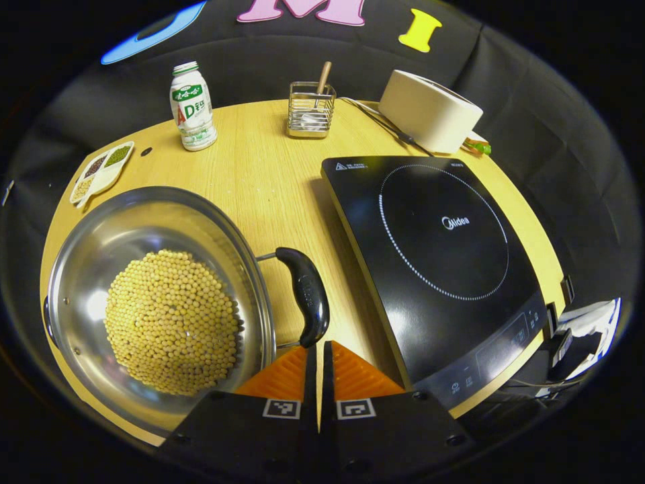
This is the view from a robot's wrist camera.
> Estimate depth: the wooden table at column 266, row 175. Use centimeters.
about 29.3 centimeters
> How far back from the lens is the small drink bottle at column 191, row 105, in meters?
about 0.222 meters
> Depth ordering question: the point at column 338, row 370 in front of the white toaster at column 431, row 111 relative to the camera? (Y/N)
Y
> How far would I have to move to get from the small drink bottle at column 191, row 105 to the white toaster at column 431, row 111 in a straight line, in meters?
about 0.405 meters
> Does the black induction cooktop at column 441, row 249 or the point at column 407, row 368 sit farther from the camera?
the black induction cooktop at column 441, row 249
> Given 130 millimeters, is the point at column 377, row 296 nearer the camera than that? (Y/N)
N
